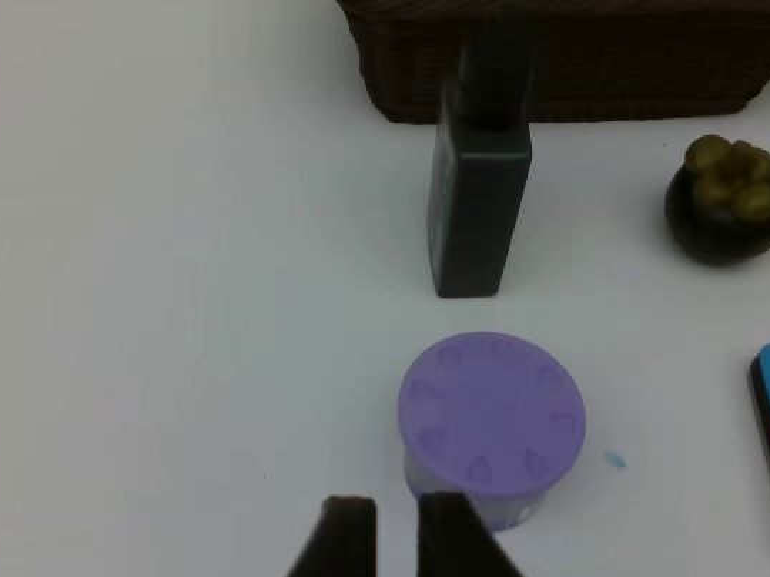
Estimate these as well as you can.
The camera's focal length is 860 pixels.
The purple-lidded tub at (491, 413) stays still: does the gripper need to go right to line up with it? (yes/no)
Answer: yes
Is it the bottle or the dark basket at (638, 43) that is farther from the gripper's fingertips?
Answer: the dark basket
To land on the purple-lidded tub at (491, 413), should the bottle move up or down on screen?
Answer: down
